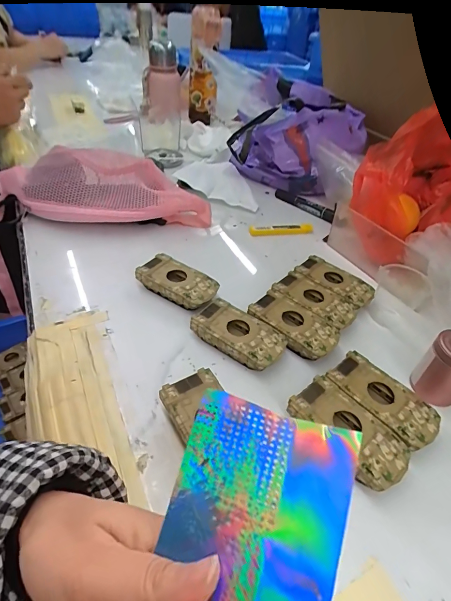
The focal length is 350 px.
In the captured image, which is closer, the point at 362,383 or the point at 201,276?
the point at 362,383

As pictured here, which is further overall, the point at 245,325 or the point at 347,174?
the point at 347,174

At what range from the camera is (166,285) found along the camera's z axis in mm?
410

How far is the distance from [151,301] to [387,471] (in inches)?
11.65

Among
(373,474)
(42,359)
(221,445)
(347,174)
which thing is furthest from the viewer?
(347,174)

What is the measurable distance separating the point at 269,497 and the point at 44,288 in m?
0.38

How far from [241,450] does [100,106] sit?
1051 mm

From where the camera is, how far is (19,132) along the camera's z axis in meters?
0.74

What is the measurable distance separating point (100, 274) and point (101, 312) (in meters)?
0.08

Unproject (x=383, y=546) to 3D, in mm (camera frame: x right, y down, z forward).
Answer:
(114, 176, 253)

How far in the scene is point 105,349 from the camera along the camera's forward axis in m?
0.36

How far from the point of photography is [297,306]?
1.333 ft

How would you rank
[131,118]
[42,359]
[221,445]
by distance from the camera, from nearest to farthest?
[221,445]
[42,359]
[131,118]

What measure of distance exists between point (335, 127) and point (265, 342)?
1.493 ft

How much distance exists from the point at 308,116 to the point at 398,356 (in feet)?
1.33

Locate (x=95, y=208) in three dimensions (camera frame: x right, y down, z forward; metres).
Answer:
(-0.185, -0.130, 0.500)

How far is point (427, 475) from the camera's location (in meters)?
0.29

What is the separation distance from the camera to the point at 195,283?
0.42 m

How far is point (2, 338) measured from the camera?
66.6 centimetres

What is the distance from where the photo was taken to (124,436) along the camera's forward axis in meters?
0.30

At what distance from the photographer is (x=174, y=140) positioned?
0.80 m

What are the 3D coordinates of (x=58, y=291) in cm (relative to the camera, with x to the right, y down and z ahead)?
(-20.1, -1.1, 42.4)

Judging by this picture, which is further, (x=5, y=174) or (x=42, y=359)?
(x=5, y=174)
